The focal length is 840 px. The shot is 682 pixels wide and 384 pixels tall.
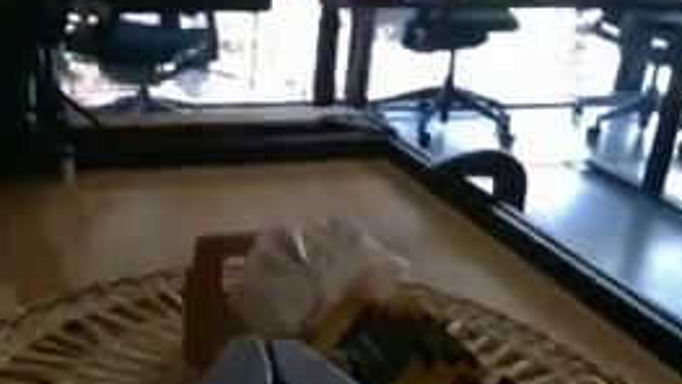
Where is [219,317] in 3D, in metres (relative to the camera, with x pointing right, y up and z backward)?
(-0.063, -0.065, -0.428)

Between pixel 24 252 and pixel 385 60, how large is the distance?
10.352ft

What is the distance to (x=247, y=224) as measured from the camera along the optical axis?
65.4cm

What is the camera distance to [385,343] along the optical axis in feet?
1.196

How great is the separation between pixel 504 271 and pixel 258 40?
2927 mm

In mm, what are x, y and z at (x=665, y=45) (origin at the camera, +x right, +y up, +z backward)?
(1210, 554, -3487)

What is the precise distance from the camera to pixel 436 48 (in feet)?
11.336

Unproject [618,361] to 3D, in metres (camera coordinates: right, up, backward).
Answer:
(0.156, -0.098, -0.512)

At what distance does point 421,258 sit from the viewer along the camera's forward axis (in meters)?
0.628

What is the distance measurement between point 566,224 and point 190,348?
2.881m

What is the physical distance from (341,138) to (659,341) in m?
0.399

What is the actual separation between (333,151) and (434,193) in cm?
12.4

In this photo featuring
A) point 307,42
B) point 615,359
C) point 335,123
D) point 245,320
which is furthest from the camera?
point 307,42

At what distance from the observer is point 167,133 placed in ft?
2.622

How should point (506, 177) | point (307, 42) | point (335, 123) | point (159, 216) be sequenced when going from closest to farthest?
point (159, 216) → point (506, 177) → point (335, 123) → point (307, 42)

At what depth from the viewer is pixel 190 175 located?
754mm

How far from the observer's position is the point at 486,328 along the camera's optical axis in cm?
53.0

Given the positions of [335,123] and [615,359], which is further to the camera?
[335,123]

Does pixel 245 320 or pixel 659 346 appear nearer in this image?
pixel 245 320

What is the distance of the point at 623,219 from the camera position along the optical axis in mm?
3288

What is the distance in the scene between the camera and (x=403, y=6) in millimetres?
2565

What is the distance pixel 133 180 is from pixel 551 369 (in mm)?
395

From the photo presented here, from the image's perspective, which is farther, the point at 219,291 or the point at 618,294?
the point at 618,294
